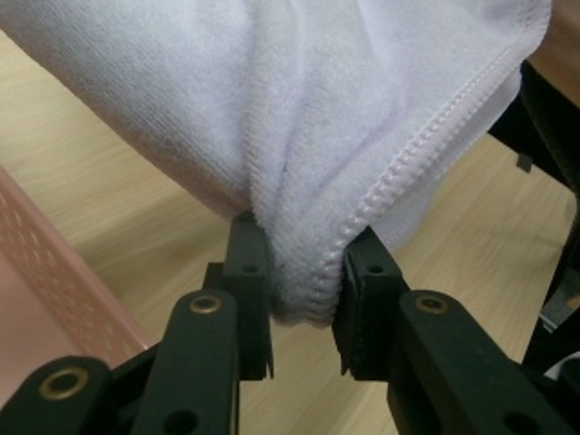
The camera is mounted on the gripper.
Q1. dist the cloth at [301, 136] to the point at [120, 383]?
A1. Somewhere around 2.6 in.

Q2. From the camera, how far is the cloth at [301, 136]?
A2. 3.8 in from the camera.

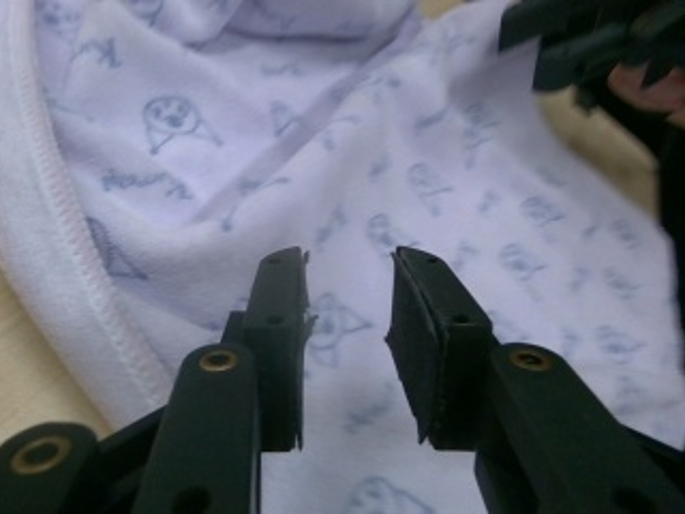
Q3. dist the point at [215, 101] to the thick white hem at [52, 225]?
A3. Somewhere around 4.5 in.

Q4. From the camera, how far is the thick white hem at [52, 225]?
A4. 3.7 in from the camera.

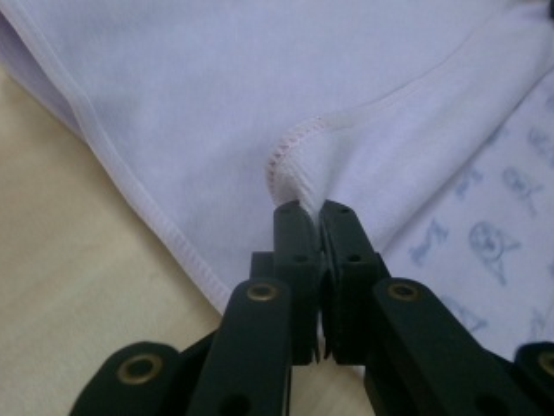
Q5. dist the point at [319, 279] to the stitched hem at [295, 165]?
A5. Somewhere around 2.0 in.

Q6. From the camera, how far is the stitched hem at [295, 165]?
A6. 4.9 in from the camera.

